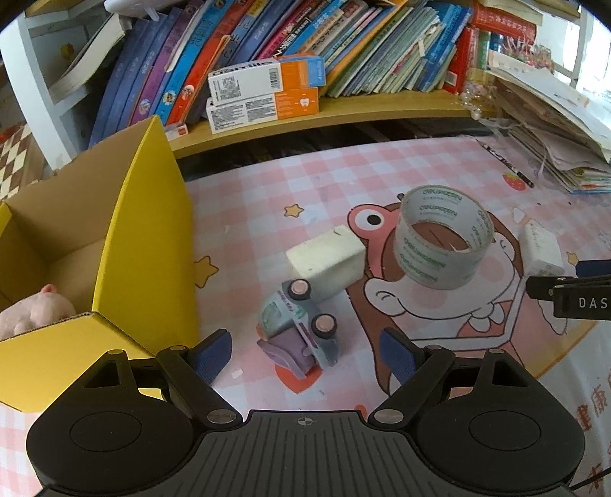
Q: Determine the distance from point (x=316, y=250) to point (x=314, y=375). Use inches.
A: about 3.4 in
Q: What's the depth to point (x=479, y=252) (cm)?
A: about 18.2 cm
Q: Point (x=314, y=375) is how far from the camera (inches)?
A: about 7.1 in
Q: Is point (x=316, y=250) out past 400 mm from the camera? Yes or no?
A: no
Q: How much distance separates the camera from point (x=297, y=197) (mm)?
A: about 295 mm
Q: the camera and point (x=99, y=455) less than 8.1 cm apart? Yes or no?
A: yes
